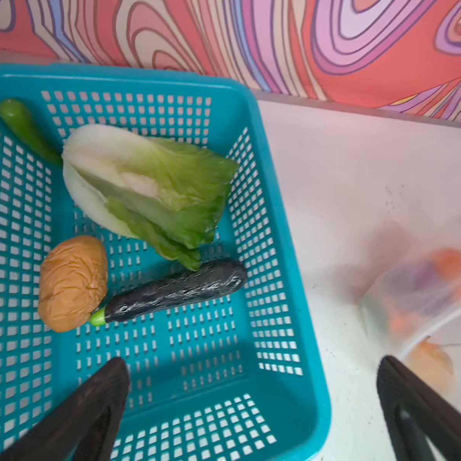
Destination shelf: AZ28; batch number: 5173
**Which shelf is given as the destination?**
Shelf AZ28

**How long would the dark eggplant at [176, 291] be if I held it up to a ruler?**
approx. 0.163 metres

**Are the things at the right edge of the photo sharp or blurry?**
The things at the right edge look blurry.

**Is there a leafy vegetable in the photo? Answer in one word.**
Yes

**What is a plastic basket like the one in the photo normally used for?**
It is used for holding, storing or carrying things.

